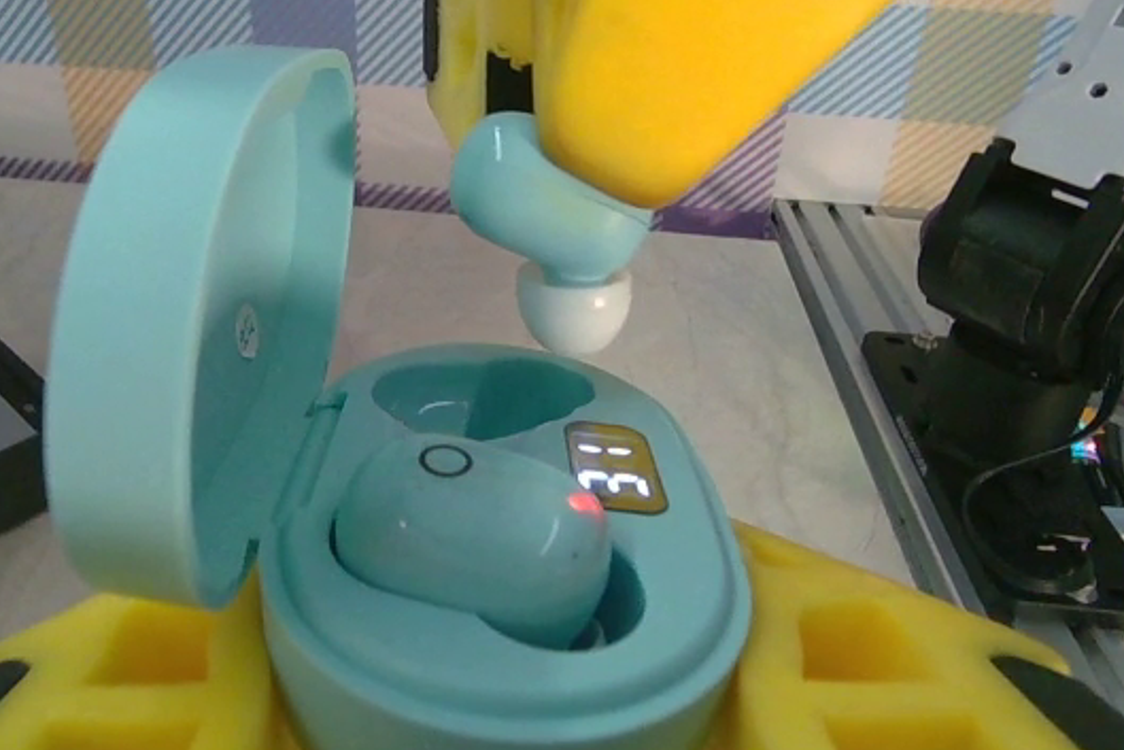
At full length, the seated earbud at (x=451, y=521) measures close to 0.8 inches.
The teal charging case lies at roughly 3.1 inches from the camera.
